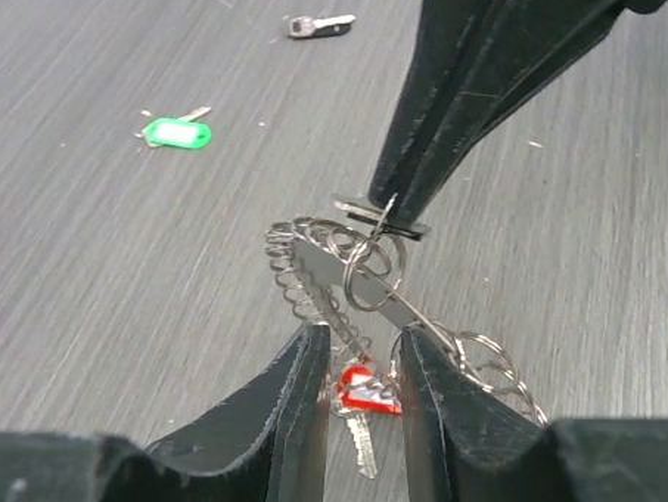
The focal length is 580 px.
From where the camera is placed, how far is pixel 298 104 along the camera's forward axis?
430 mm

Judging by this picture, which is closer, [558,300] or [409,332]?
[409,332]

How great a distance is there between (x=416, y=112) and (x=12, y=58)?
50.7 cm

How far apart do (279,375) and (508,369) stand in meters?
0.208

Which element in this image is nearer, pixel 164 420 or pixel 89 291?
pixel 164 420

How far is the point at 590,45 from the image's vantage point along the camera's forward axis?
145 mm

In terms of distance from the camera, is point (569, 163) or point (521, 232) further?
point (569, 163)

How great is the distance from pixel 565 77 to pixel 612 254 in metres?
0.151

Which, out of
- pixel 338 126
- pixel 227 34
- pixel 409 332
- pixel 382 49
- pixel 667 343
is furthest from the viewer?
pixel 227 34

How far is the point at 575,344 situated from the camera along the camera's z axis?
0.294m

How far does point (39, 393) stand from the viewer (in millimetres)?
330

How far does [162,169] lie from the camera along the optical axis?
0.414 meters

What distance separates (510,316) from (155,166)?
0.864 feet

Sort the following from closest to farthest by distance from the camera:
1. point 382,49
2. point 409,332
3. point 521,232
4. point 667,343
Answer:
point 409,332, point 667,343, point 521,232, point 382,49

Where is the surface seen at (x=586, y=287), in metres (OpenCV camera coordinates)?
(0.140, 0.020, 0.312)

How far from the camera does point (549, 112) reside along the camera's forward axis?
0.388 metres

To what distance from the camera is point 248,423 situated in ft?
0.277

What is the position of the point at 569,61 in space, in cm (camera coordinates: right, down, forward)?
(6.0, -4.9, 14.5)

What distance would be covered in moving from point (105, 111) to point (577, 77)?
352mm

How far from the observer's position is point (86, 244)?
15.20 inches

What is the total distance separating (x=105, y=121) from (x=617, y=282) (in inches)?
14.79

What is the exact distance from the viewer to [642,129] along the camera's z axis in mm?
368

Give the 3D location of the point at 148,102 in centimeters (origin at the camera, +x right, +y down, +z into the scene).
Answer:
(-14.1, -11.3, 45.6)
